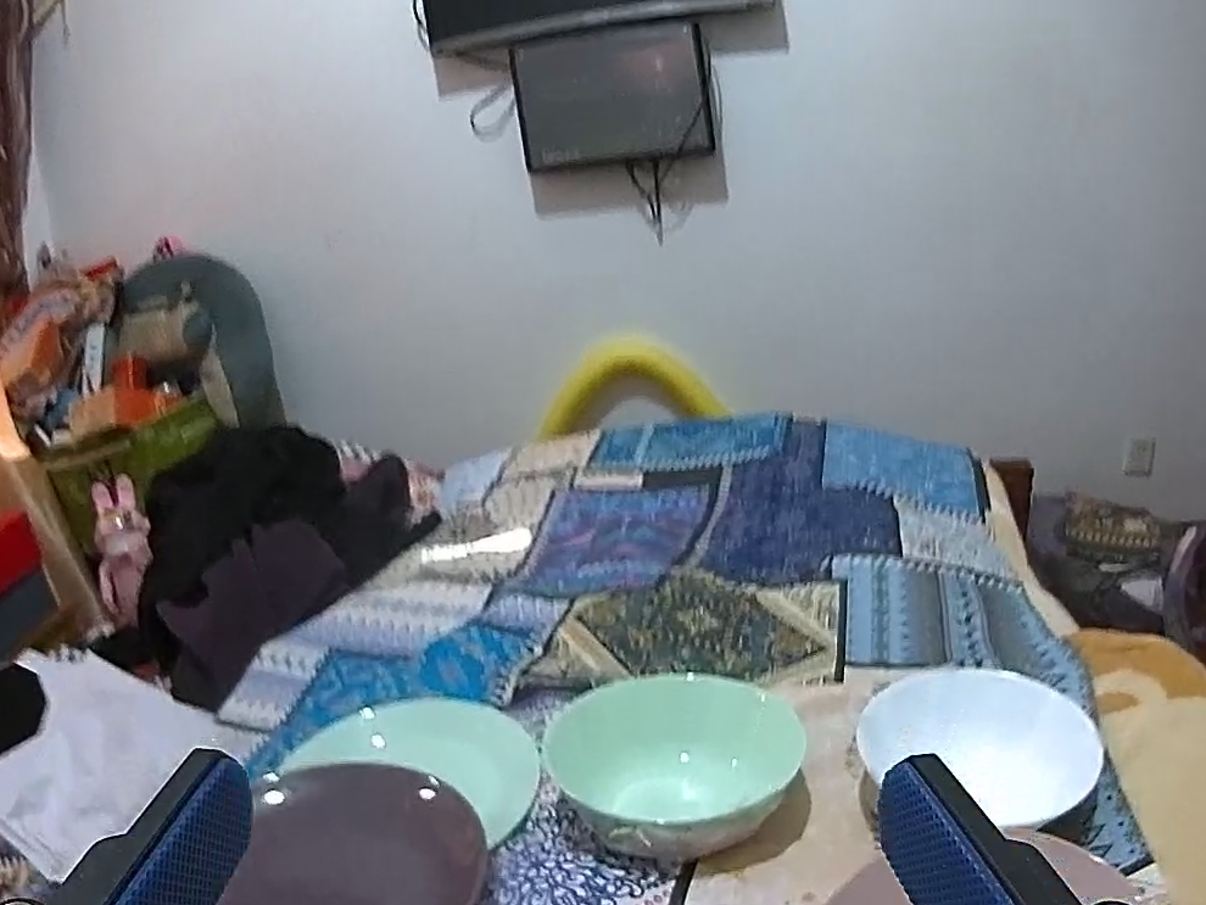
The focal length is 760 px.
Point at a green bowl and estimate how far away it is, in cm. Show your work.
Position in the image: (674, 766)
Endpoints: (559, 786), (805, 745)
Span in the image = sqrt((805 - 559)^2 + (786 - 745)^2) = 249 px
Real span: about 13.8 cm
Depth = focal length * real span / span in the image = 760 * 13.8 / 249 = 42.1 cm
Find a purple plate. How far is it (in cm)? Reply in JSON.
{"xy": [362, 871], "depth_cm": 37.8}
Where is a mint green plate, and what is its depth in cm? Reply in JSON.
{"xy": [476, 749], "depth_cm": 50.2}
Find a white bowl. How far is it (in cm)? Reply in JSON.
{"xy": [1011, 738], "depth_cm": 39.2}
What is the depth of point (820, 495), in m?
0.774
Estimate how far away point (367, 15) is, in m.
1.363
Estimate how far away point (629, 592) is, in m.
0.648
